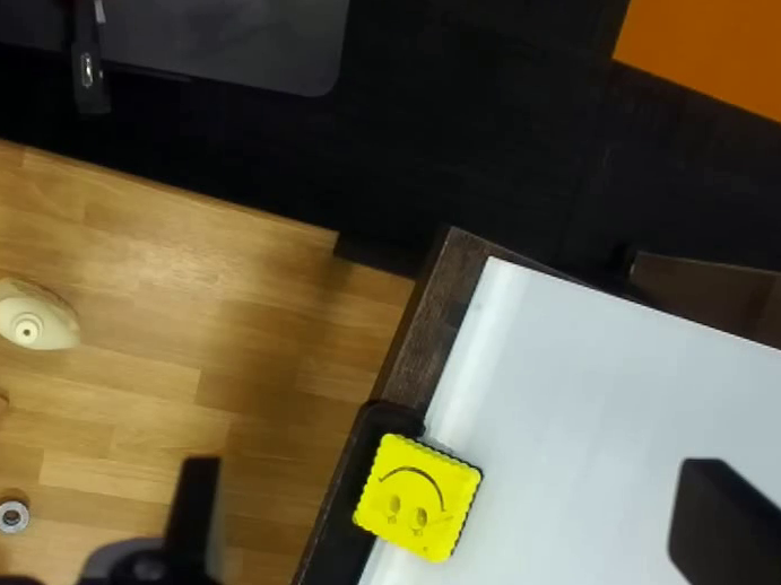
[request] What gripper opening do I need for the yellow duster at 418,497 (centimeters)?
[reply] 5.2
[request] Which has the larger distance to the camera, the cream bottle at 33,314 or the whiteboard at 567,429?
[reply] cream bottle
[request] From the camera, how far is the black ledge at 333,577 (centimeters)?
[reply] 45.5
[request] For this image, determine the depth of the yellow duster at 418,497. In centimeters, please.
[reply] 41.3
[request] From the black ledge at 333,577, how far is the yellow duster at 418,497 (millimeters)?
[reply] 77
